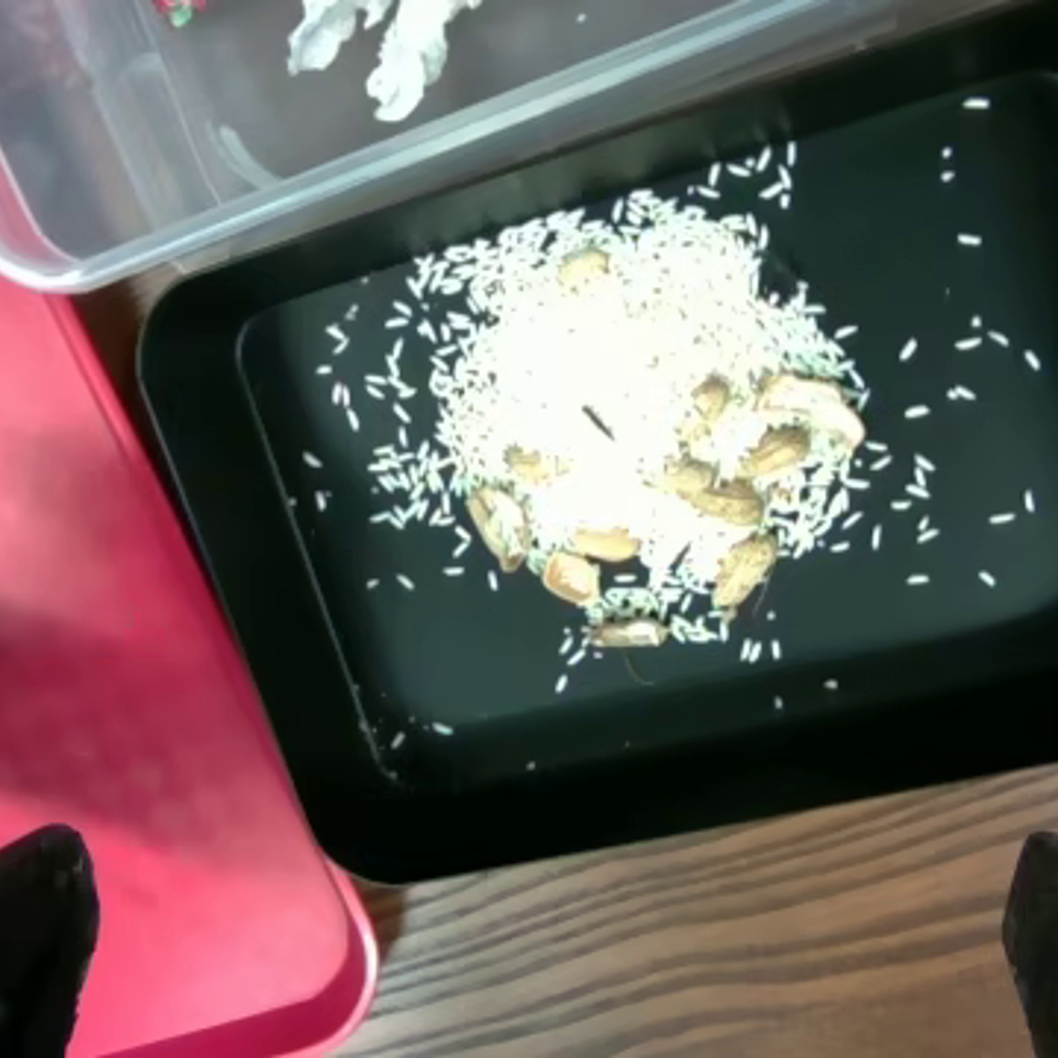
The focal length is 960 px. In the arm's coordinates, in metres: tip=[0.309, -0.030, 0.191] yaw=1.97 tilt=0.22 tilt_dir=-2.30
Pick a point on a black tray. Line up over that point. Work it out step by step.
Black tray: pixel (959, 677)
Going straight down, the gripper lands at: (615, 497)
Offset right in the picture ≈ 0.103 m
Offset up in the picture ≈ -0.053 m
Picture right, in the arm's axes = (cos(yaw), sin(yaw)) = (cos(1.97), sin(1.97)) = (-0.389, 0.921)
Picture up, in the arm's axes = (-sin(yaw), cos(yaw)) = (-0.921, -0.389)
Move = offset right × picture right + offset up × picture up = 0.103 × (-0.389, 0.921) + (-0.053) × (-0.921, -0.389) = (0.009, 0.115) m
Goal = tip + move = (0.309, -0.030) + (0.009, 0.115) = (0.318, 0.085) m
Distance to move = √(0.009² + 0.115²) = 0.115 m
Lined up already (within 0.02 m)? 0.115 ≥ 0.02, so no
